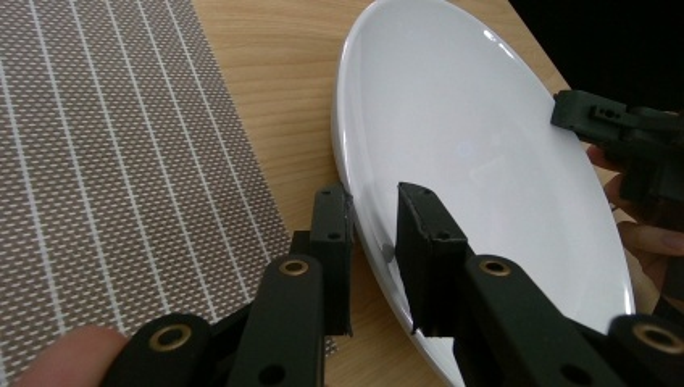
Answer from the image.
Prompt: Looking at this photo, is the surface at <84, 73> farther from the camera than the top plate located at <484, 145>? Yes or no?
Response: No.

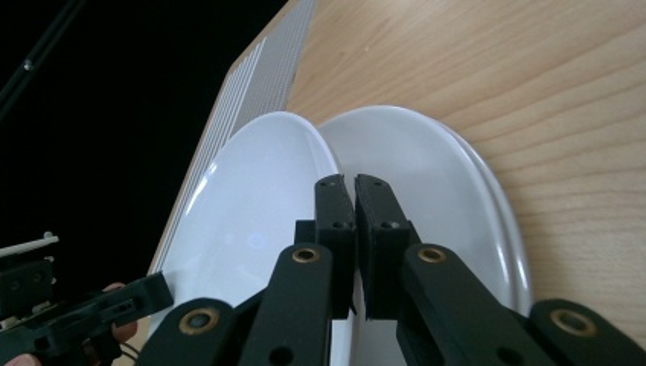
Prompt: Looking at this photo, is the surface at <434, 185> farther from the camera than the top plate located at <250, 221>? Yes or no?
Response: No.

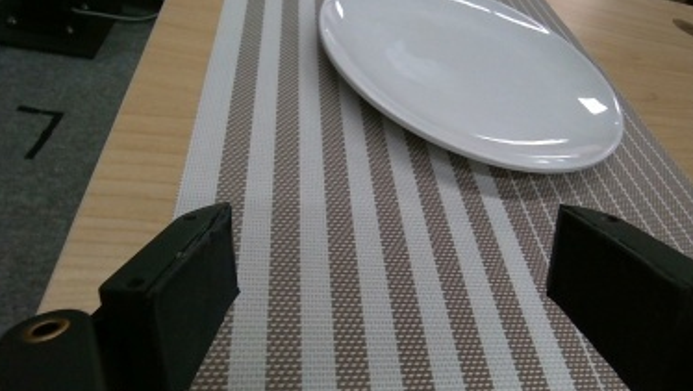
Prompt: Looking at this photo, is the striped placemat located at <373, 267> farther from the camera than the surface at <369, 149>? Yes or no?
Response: No.

